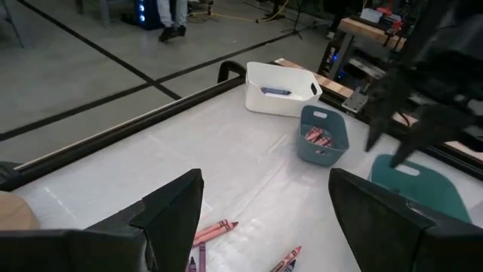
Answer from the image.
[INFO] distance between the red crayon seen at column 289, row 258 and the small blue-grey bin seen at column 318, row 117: 39.0cm
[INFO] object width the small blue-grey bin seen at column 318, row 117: 12.8cm
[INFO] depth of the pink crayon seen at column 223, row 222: 39.4cm
